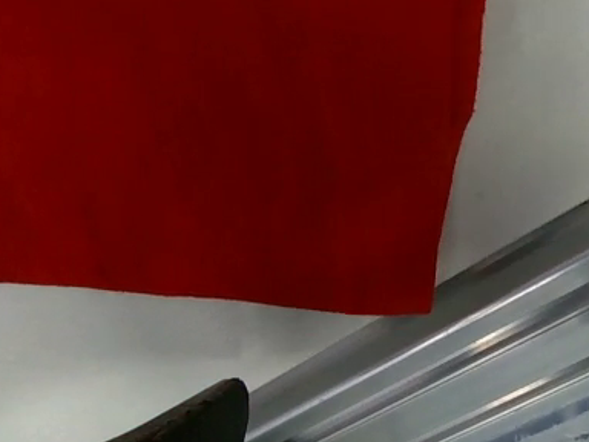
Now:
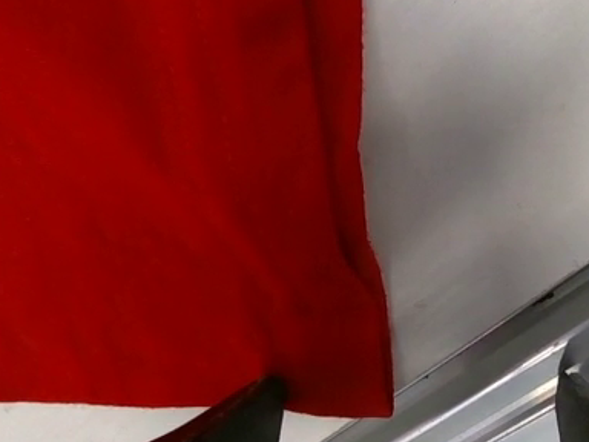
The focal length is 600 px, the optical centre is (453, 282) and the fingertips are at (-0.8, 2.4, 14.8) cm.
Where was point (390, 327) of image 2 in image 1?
[446, 217]
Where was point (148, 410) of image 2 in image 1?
[161, 298]
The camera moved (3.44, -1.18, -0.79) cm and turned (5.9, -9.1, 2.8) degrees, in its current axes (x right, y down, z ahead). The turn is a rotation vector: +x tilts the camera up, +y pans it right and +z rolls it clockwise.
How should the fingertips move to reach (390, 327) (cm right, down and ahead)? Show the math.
Match in image 1: (446, 217)
Lens distortion: small
Corrected for the turn = (446, 217) rotated by (-5.9, 9.1, -2.8) degrees = (540, 277)
Shift in x = 540 - 390 = 150 px
Pixels from centre = 540 - 453 = 87 px
Depth = (focal length * move right - pixels from centre * move ahead) / shift = (600 * 3.44 - 87 * (-0.79)) / 150 = (2064 - (-68.73)) / 150 = 2132.73 / 150 = 14.2 cm
Right of the camera = (x - centre x) * depth / focal length = (390 - 453) * 14.2 / 600 = -1.5 cm
Down from the camera = (y - centre y) * depth / focal length = (327 - 282) * 14.2 / 600 = 1.1 cm
Offset = (right, down, depth) - fingertips = (-1.5, 1.1, 14.2) - (-0.8, 2.4, 14.8) = (-0.7, -1.3, -0.6) cm
Is that point where the fingertips would close? maybe
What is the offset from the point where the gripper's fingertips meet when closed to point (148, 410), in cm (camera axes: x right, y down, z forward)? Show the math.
Match in image 1: (161, 298)
Lens distortion: small
Corrected for the turn = (161, 298) rotated by (-5.9, 9.1, -2.8) degrees = (272, 369)
Shift in x = 272 - 148 = 124 px
Pixels from centre = 272 - 453 = -181 px
Depth = (focal length * move right - pixels from centre * move ahead) / shift = (600 * 3.44 - (-181) * (-0.79)) / 124 = (2064 - 142.99) / 124 = 1921.01 / 124 = 15.5 cm
Right of the camera = (x - centre x) * depth / focal length = (148 - 453) * 15.5 / 600 = -7.9 cm
Down from the camera = (y - centre y) * depth / focal length = (410 - 282) * 15.5 / 600 = 3.3 cm
Offset = (right, down, depth) - fingertips = (-7.9, 3.3, 15.5) - (-0.8, 2.4, 14.8) = (-7.1, 0.9, 0.7) cm
Is that point where the fingertips would close? no
